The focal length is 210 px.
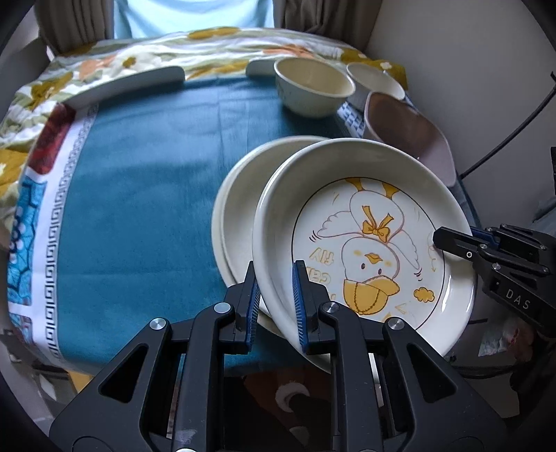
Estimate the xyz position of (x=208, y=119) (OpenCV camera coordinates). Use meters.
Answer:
(-0.097, -0.130, 0.265)

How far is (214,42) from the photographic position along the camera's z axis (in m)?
0.737

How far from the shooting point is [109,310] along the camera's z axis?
143 millimetres

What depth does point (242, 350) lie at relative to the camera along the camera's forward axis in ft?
0.213

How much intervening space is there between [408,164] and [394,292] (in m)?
0.112

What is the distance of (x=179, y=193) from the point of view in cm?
21.2

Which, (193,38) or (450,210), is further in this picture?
(193,38)

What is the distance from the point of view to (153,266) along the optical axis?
0.174m

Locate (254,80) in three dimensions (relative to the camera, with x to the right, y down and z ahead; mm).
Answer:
(-41, -229, 318)

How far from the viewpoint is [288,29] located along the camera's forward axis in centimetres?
98.3

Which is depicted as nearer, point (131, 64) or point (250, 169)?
point (250, 169)

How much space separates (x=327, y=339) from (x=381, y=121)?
326 mm

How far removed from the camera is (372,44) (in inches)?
39.54

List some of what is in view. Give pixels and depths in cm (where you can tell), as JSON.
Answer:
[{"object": "plain plate", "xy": [240, 209]}, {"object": "blue tabletop", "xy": [139, 191], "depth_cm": 20.4}, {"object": "duck plate", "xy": [365, 243], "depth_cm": 15.0}]

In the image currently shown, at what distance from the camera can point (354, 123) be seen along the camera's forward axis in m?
0.315

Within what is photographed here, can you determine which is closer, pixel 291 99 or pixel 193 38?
pixel 291 99

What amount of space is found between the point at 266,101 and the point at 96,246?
12.06 inches

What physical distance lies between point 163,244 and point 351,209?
0.174 m
